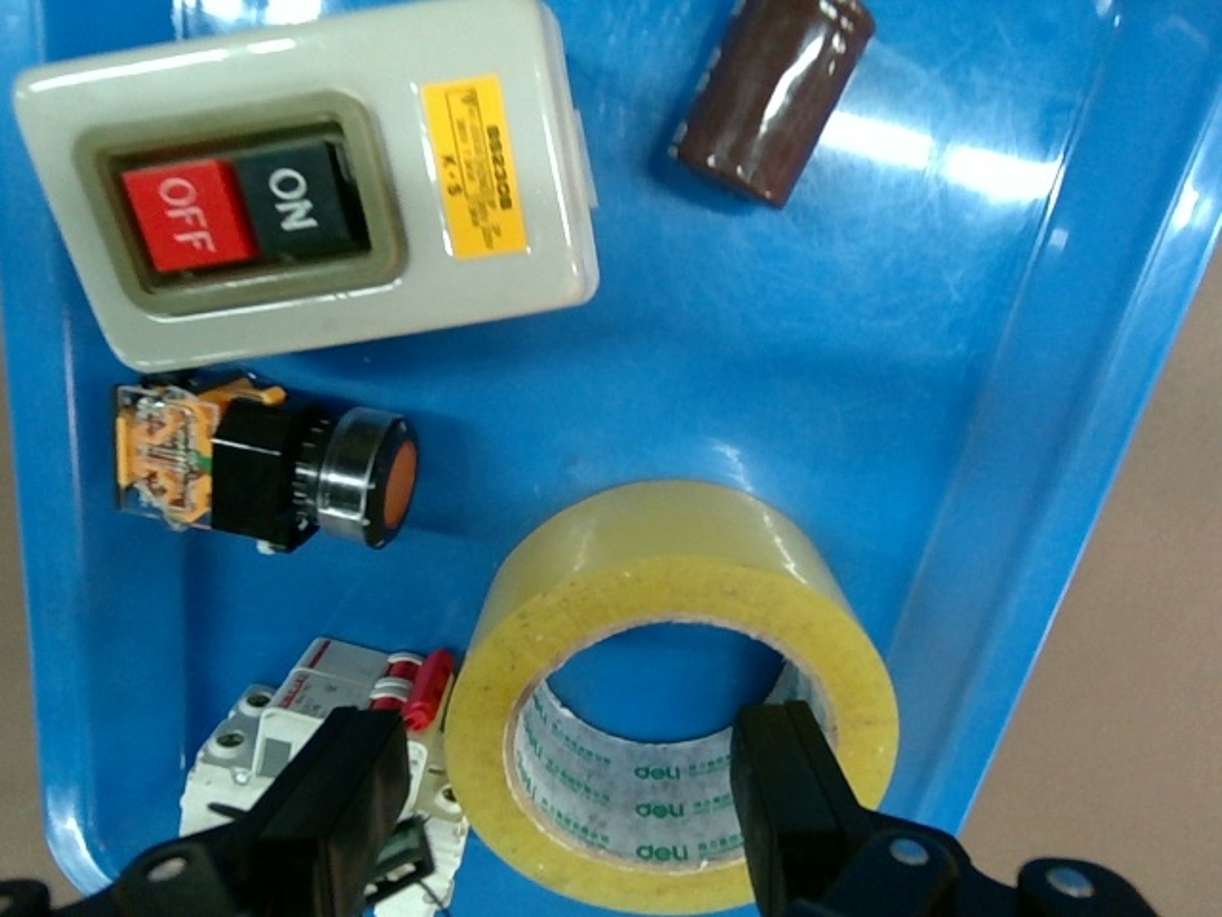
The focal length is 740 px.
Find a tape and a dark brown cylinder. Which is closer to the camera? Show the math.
Tape: pixel (674, 692), depth ≈ 23.7 cm
Dark brown cylinder: pixel (774, 98), depth ≈ 15.4 cm
Comparison: 15.4 < 23.7
Answer: dark brown cylinder
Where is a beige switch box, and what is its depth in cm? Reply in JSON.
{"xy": [306, 182], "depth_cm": 13.2}
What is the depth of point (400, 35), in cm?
12.7
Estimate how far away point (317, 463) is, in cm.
17.8
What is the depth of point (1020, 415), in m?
0.19
